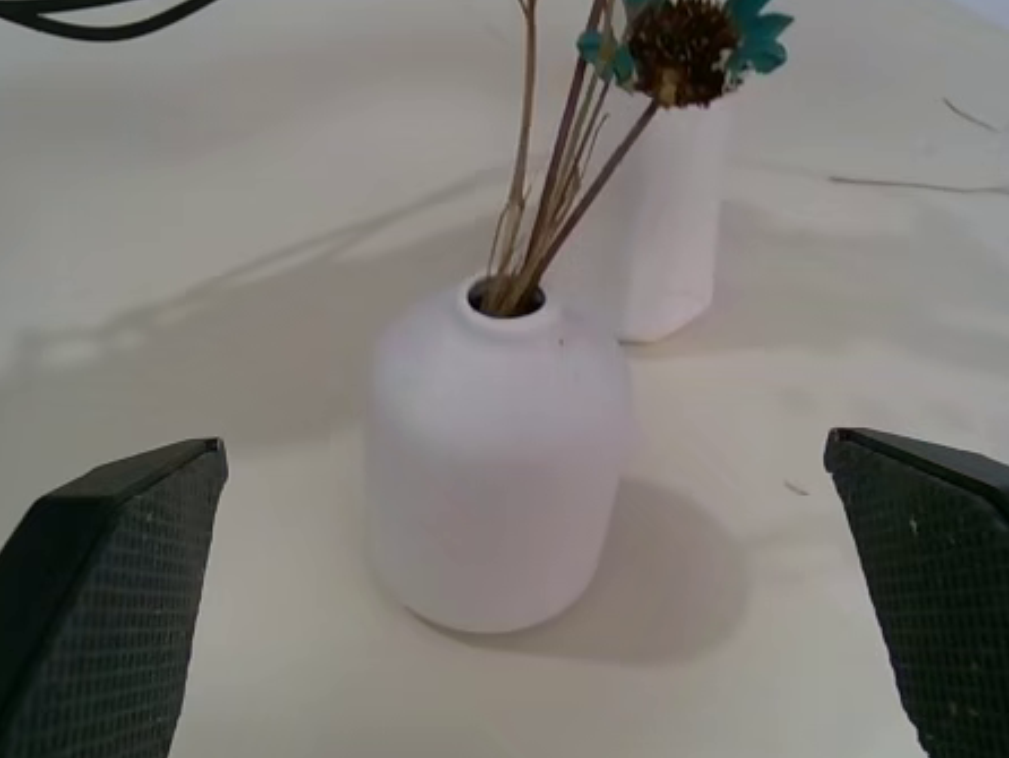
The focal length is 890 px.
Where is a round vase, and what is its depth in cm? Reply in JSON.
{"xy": [503, 426], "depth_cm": 20.8}
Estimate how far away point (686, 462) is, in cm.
31.4
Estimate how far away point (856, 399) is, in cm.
34.6
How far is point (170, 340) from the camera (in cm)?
35.1
